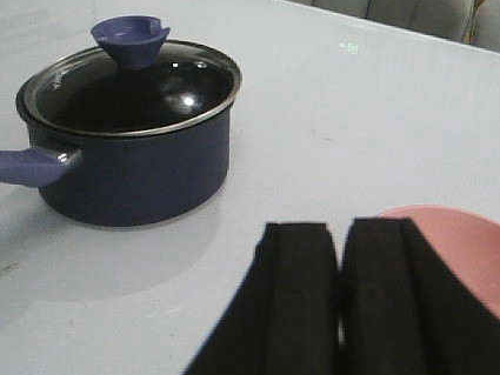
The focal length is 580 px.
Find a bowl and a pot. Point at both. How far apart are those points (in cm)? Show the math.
Bowl: pixel (494, 272), depth ≈ 39.7 cm
Pot: pixel (142, 173), depth ≈ 42.4 cm
Offset across the image ≈ 25.7 cm
Depth offset = 42.4 − 39.7 = 2.7 cm
Distance = √(offset across the image² + depth offset²) = √(25.7² + 2.7²) = 25.8 cm
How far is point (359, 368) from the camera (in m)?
0.077
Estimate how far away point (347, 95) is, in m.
0.714
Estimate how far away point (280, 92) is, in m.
0.706
